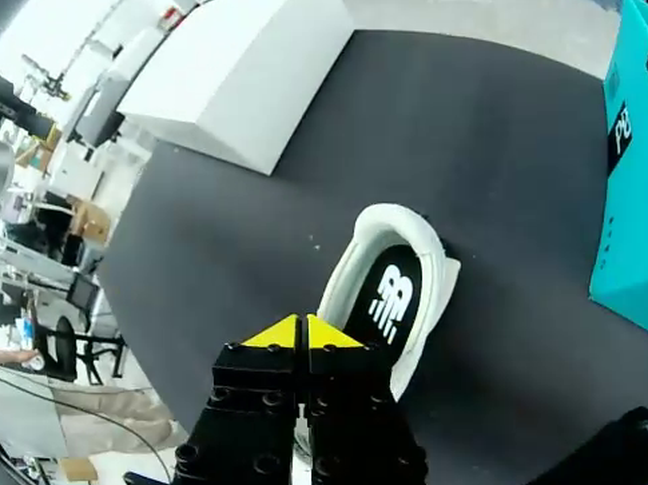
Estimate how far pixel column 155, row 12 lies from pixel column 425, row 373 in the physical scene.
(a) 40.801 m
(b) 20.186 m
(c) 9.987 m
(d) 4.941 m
d
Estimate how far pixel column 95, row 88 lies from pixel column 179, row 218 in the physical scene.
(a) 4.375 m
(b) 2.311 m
b
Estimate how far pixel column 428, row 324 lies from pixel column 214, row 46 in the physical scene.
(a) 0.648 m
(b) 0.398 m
b
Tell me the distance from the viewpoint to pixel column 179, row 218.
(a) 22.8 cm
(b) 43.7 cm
b
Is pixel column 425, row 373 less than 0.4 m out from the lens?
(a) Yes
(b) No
a
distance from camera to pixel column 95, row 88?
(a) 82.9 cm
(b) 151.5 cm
b
